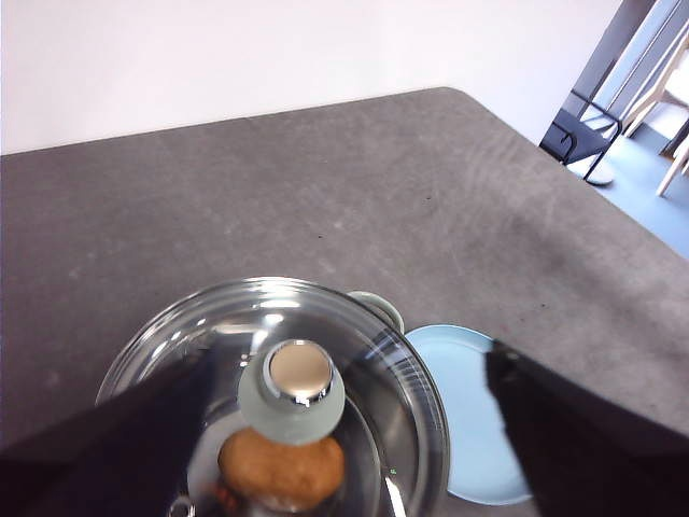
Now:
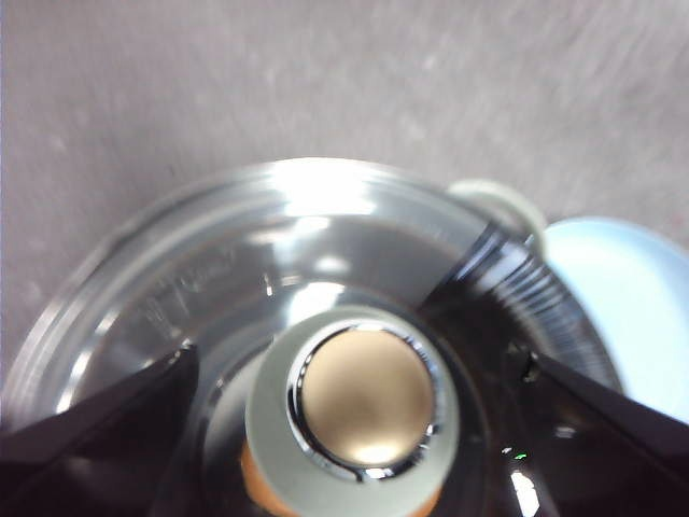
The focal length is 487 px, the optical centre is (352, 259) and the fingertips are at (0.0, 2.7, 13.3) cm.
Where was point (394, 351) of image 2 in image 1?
[312, 352]
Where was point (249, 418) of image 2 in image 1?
[240, 388]
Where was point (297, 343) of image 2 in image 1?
[265, 352]
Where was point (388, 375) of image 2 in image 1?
[309, 361]
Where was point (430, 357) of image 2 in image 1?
[329, 357]
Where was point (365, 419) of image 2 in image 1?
[298, 378]
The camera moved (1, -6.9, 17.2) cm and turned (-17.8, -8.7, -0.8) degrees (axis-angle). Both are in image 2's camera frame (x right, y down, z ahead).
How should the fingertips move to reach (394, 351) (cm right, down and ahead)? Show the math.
Match in image 1: (312, 352)
Lens distortion: small
With the camera's turn undone = (312, 352) rotated by (17.8, 8.7, 0.8) degrees = (386, 199)
Shift in y = 199 - 351 = -152 px
Pixels from centre = 199 - 259 = -60 px
Depth = (focal length * move down - pixels from centre * move ahead) / shift = (487 * (-6.9) - (-60) * 17.2) / (-152) = (-3360.3 - (-1032)) / (-152) = -2328.3 / (-152) = 15.3 cm
Right of the camera = (x - centre x) * depth / focal length = (394 - 352) * 15.3 / 487 = 1.3 cm
Down from the camera = (y - centre y) * depth / focal length = (351 - 259) * 15.3 / 487 = 2.9 cm
Offset = (right, down, depth) - fingertips = (1.3, 2.9, 15.3) - (0.0, 2.7, 13.3) = (1.3, 0.2, 2.0) cm
Would closing now pinch that exact spot? no
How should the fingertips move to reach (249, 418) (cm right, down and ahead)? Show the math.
Match in image 1: (240, 388)
Lens distortion: small
With the camera's turn undone = (240, 388) rotated by (17.8, 8.7, 0.8) degrees = (318, 231)
Shift in y = 231 - 418 = -187 px
Pixels from centre = 231 - 259 = -28 px
Depth = (focal length * move down - pixels from centre * move ahead) / shift = (487 * (-6.9) - (-28) * 17.2) / (-187) = (-3360.3 - (-481.6)) / (-187) = -2878.7 / (-187) = 15.4 cm
Right of the camera = (x - centre x) * depth / focal length = (249 - 352) * 15.4 / 487 = -3.3 cm
Down from the camera = (y - centre y) * depth / focal length = (418 - 259) * 15.4 / 487 = 5.0 cm
Offset = (right, down, depth) - fingertips = (-3.3, 5.0, 15.4) - (0.0, 2.7, 13.3) = (-3.3, 2.3, 2.1) cm
Would closing now pinch that exact spot? no
